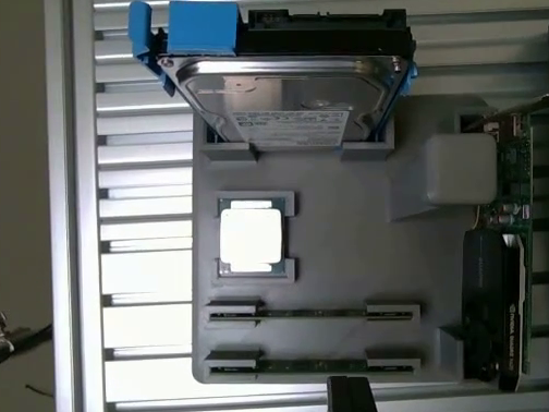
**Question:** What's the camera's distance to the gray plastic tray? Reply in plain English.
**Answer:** The scene depth at the gray plastic tray is 31 centimetres.

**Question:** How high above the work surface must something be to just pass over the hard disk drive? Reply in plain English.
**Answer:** Measured up from the work surface, the highest point of the hard disk drive is at 17 centimetres.

